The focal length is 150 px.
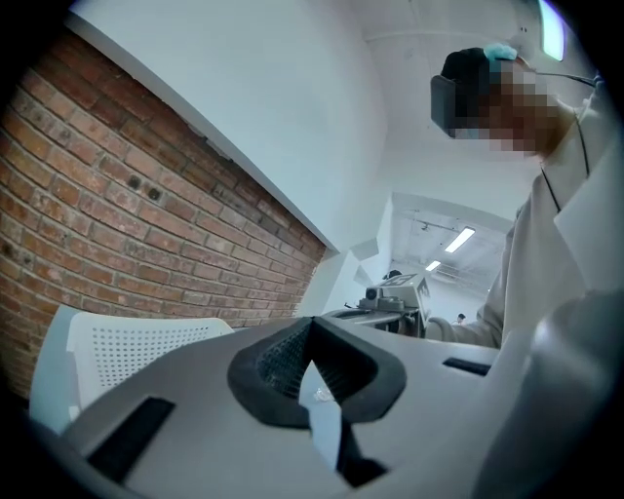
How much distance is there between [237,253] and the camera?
1.892 feet

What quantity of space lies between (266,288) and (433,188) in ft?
4.930

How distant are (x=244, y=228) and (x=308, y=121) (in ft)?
1.698

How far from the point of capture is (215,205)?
1.487 ft

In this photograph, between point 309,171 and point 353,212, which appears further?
point 353,212

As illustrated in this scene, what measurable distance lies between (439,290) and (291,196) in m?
6.975

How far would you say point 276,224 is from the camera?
0.706 meters

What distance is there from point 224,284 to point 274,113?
0.667 meters

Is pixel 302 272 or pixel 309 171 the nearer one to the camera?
pixel 309 171

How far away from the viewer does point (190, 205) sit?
1.258 feet

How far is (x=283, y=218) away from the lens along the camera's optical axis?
729 mm

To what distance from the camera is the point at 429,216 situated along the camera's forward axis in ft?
8.285

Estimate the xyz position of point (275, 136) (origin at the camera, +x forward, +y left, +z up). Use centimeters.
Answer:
(41.2, 12.1, 36.7)

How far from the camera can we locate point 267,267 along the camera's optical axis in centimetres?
73.9

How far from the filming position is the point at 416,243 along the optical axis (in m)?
3.749

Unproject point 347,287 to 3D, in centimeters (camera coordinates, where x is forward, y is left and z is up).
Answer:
(129.8, -32.4, -37.0)

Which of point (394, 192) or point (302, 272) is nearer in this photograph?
point (302, 272)

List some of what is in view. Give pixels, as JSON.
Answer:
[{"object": "basket", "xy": [122, 340]}]
